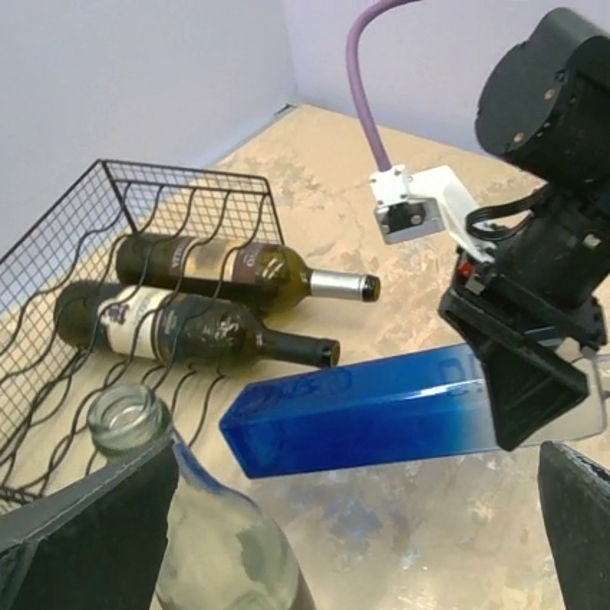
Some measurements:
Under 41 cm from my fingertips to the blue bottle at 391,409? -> Yep.
